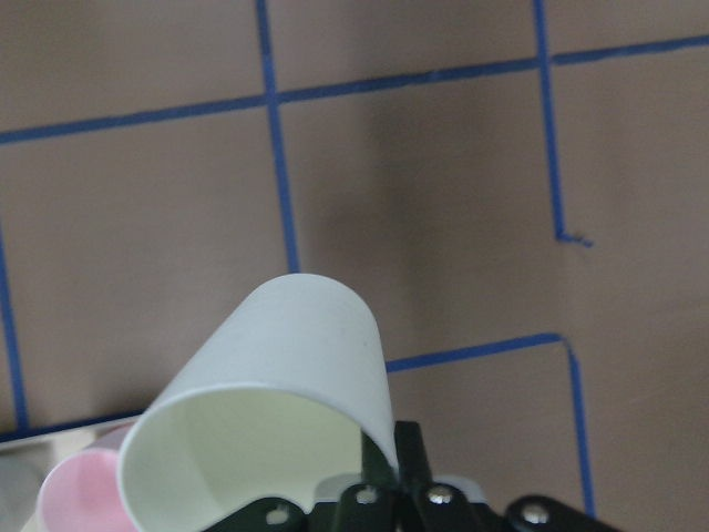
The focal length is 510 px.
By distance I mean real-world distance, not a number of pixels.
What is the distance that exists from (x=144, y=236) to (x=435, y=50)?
12.01 inches

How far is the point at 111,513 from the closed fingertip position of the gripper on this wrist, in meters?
0.303

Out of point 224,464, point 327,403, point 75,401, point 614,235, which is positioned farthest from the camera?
point 614,235

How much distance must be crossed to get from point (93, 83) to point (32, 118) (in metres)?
0.057

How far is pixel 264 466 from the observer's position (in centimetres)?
17.3

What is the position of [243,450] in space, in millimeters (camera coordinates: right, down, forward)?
(-38, 61, 172)

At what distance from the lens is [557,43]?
1.574ft

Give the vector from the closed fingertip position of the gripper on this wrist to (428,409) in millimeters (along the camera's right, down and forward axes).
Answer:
(52, 70, 305)

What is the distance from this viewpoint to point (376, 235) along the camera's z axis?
1.507 ft

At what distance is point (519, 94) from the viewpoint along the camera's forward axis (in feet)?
1.559

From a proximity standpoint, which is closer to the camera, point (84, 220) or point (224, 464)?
point (224, 464)

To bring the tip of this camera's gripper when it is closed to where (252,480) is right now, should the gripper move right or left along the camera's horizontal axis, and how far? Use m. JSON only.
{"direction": "left", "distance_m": 0.047}

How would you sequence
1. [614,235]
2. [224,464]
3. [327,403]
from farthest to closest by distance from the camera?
[614,235], [224,464], [327,403]

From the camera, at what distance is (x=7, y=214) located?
42.1cm

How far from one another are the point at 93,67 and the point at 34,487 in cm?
34.7

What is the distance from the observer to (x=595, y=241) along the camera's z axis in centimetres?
48.5

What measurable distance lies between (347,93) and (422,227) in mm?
136

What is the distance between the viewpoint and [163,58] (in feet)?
1.431

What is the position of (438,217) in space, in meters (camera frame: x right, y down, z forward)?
(0.073, -0.046, 0.466)

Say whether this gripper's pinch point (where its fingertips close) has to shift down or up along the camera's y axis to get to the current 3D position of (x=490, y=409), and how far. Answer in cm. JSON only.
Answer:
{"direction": "down", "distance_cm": 7.2}

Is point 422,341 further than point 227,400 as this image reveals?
Yes

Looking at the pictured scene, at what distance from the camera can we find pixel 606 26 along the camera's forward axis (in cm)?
48.6

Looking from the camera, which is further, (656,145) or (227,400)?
(656,145)

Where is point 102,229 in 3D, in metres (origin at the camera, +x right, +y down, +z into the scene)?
(-0.213, -0.032, 0.430)

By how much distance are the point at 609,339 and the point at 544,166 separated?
17.5 cm

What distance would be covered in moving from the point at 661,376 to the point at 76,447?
1.744 feet

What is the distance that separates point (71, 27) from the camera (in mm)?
427
